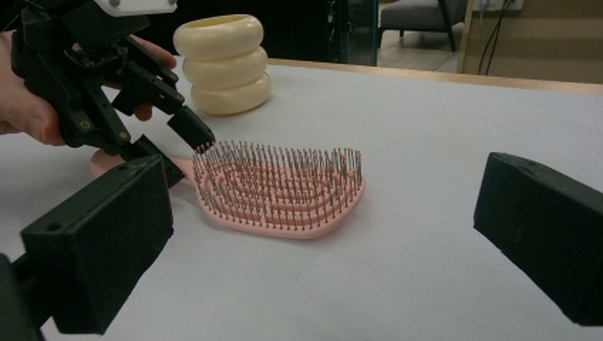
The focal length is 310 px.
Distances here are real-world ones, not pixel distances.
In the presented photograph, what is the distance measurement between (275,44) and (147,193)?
155.1 cm

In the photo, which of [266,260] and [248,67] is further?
[248,67]

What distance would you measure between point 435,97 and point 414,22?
308.7 cm

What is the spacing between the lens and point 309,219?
0.189 m

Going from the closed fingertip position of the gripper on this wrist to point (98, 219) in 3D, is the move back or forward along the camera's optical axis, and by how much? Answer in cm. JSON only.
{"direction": "back", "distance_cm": 5.1}

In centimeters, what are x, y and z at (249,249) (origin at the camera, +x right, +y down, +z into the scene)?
(-3.1, 4.8, 18.8)

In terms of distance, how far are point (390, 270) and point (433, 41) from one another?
12.807ft

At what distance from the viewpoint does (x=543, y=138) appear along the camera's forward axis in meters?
0.252

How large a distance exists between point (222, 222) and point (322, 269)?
0.075m

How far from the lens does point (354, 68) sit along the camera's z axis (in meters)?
0.543

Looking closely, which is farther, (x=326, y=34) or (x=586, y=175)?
(x=326, y=34)

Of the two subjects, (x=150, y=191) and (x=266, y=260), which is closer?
(x=150, y=191)

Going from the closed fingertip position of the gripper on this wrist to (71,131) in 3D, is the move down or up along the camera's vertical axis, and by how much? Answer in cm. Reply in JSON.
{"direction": "up", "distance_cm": 3.1}

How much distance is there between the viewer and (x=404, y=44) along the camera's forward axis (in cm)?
349.1

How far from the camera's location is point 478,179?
21.8cm

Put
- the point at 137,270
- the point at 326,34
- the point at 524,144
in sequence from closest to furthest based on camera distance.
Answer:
the point at 137,270
the point at 524,144
the point at 326,34

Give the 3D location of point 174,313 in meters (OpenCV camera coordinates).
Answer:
(-0.065, 0.073, 0.157)

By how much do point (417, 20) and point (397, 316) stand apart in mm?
3351

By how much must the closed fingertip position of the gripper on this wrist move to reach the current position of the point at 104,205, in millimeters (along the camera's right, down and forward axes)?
(-49, 1, -49)

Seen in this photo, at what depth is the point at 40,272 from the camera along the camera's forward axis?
0.056 meters

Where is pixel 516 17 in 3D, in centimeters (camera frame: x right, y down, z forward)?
(83.3, -58.9, 118.3)

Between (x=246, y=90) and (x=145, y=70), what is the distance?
134 millimetres

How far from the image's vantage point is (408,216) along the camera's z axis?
0.196 metres

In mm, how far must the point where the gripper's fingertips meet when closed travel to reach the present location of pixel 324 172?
105

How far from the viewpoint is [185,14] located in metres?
1.287

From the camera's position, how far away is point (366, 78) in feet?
1.421

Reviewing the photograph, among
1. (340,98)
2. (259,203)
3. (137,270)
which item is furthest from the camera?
(340,98)
